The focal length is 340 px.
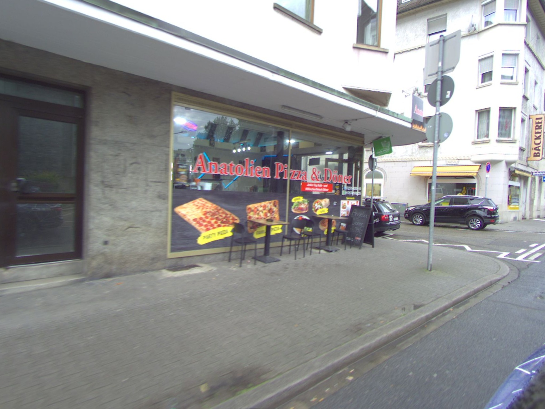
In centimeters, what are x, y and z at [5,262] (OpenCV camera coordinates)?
(-352, 74, 429)

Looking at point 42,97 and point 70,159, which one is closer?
point 42,97

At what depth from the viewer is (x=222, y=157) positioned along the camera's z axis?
1176 cm

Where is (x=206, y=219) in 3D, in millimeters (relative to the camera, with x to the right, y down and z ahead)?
(-1193, 260, 6082)

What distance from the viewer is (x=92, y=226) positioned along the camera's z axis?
472 centimetres

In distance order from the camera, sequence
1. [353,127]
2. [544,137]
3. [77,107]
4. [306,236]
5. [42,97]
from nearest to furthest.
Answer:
[42,97] < [77,107] < [306,236] < [353,127] < [544,137]

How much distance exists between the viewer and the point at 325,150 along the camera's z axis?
11.3 metres

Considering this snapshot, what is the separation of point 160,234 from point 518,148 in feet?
72.5

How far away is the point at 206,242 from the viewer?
20.0 ft

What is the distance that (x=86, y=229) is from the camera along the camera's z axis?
4.89 meters

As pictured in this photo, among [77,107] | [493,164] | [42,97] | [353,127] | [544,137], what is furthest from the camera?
[544,137]

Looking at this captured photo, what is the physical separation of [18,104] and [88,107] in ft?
2.81

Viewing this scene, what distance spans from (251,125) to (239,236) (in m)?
2.28

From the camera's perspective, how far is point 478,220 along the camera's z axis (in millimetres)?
17444

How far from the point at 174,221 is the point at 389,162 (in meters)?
22.6

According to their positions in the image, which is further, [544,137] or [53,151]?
[544,137]

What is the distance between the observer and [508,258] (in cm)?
944

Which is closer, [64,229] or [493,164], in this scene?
[64,229]

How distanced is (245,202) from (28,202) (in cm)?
353

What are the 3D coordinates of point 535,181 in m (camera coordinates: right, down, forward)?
(19.75, -1.67, 26.51)

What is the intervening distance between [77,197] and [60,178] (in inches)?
14.0

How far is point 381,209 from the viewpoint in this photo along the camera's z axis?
45.3ft

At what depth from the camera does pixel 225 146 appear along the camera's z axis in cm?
1123
